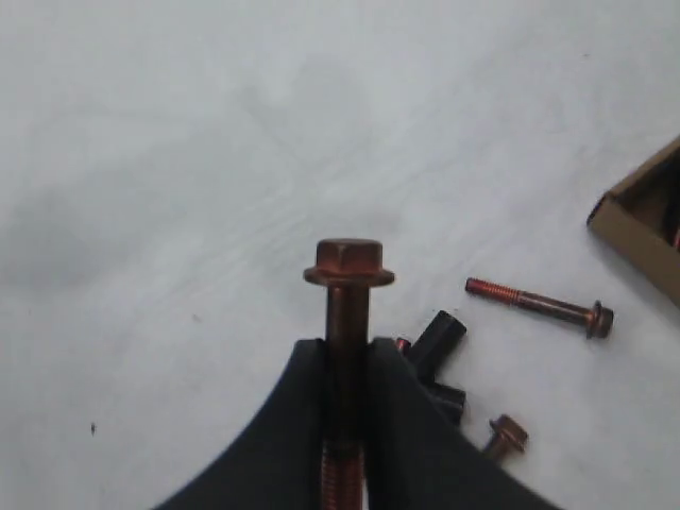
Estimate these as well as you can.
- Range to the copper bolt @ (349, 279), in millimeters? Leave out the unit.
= 105
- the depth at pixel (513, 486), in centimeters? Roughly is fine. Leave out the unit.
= 7
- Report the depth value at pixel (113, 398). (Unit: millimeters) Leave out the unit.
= 321
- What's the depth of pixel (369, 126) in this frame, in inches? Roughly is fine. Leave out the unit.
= 13
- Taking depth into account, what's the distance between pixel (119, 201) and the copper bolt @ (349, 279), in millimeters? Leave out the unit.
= 300
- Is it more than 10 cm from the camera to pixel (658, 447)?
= Yep.
